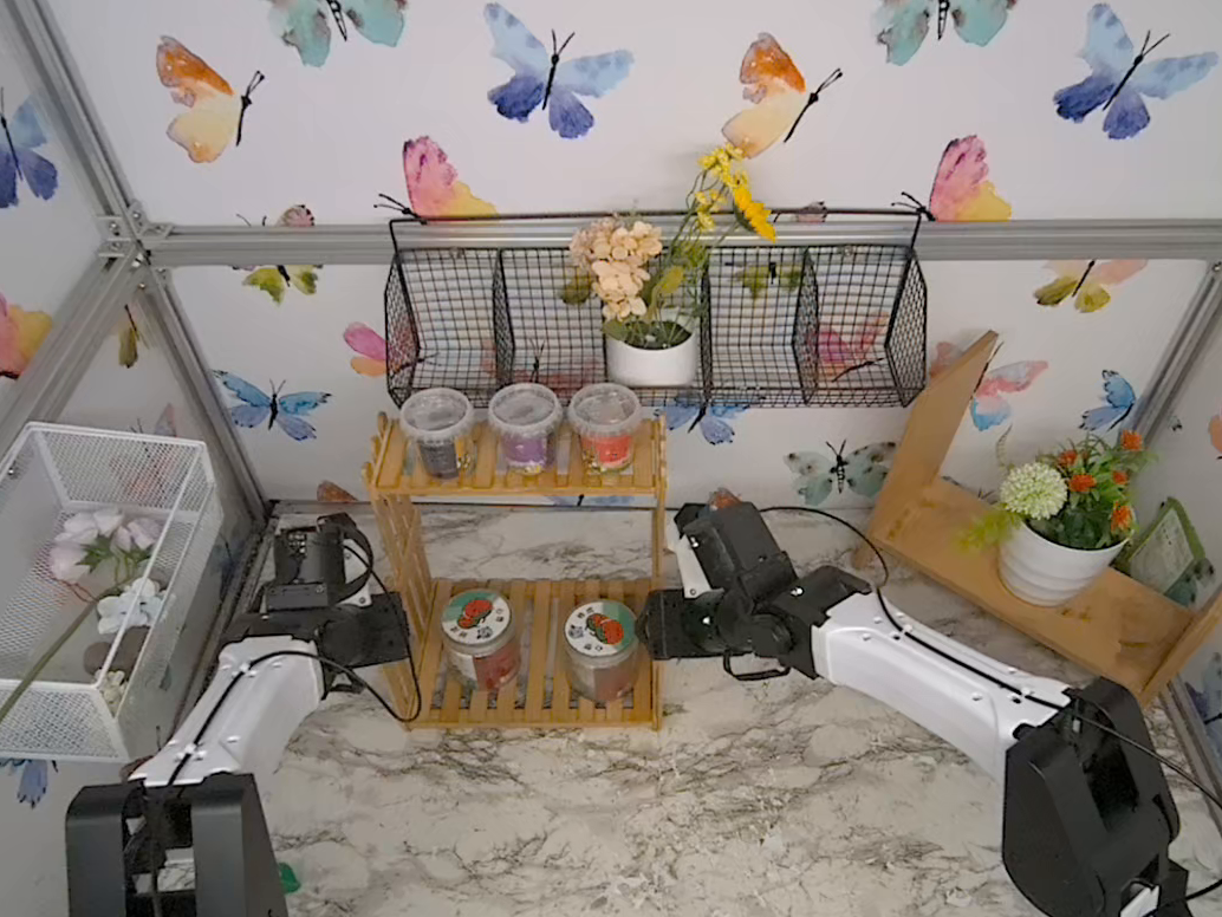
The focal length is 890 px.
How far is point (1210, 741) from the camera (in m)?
1.05
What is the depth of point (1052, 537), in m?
0.94
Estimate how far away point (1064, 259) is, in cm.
100.2
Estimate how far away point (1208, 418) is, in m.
1.05
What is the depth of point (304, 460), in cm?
120.1
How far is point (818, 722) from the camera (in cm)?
101.9
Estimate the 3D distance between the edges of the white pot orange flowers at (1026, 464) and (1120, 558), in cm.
14.0
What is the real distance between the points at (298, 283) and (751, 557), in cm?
64.5
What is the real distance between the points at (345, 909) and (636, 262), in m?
0.69
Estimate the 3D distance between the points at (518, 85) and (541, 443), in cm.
34.7
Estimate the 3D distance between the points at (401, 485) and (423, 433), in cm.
6.9
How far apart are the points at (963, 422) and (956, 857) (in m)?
0.54
